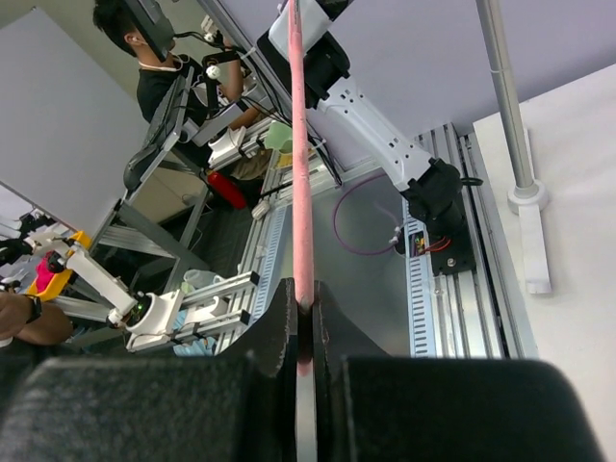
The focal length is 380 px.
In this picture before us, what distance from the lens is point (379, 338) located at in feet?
2.08

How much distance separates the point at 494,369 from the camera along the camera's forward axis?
33 millimetres

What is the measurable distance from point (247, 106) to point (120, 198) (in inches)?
67.48

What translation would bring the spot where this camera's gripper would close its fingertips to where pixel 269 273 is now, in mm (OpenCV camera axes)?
(-99, 74, 765)

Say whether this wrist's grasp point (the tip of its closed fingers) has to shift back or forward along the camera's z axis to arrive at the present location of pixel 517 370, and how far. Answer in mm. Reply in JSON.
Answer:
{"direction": "back", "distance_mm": 116}

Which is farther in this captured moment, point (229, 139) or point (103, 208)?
point (103, 208)

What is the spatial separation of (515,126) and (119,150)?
7.861 feet

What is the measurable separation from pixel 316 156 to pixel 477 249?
622 mm

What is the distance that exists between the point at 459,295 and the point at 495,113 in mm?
474

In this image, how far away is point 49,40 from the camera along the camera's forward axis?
2184 millimetres

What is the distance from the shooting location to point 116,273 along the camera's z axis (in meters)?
2.69

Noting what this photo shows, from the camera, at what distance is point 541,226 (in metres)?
0.56

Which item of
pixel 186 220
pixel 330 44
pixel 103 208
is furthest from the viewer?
pixel 186 220

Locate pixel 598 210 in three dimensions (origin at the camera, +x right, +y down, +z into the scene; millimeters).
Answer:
(425, -37, 552)

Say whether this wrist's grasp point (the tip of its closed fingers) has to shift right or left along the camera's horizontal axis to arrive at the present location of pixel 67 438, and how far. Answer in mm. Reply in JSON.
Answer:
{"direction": "left", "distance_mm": 18}

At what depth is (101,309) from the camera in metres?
2.04

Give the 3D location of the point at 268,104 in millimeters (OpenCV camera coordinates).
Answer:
(-99, -296, 853)

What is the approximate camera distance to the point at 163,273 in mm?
2705

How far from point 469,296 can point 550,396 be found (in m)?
0.60

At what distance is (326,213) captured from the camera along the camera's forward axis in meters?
0.93

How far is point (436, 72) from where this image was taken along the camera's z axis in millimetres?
789

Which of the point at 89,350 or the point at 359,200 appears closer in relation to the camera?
the point at 359,200

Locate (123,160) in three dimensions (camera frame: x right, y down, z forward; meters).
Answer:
(-1.181, -0.470, 2.351)

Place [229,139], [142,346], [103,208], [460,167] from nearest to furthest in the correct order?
[460,167], [142,346], [229,139], [103,208]

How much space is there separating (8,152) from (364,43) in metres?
1.91

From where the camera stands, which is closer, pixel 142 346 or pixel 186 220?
pixel 142 346

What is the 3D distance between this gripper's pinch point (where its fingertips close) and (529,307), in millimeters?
492
